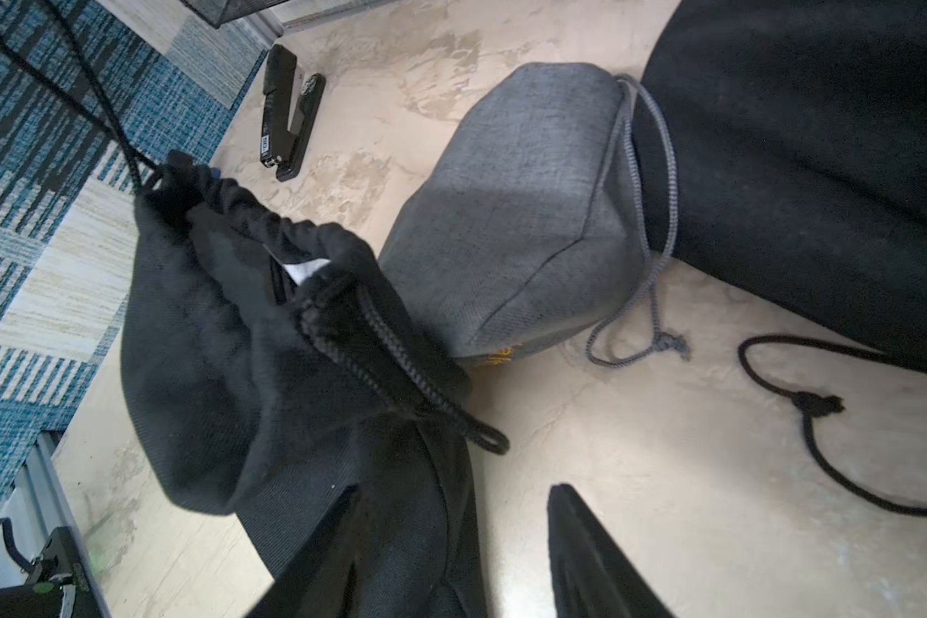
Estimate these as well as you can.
> How far to go forward till I'm level with the filled grey pouch located at column 524, row 201 (mm)? A rough figure will do. Write numbers in words.
one hundred fifty millimetres
> does the gripper's pointing line pass within 23 millimetres of the filled grey pouch located at column 524, row 201
Return a boolean.
false
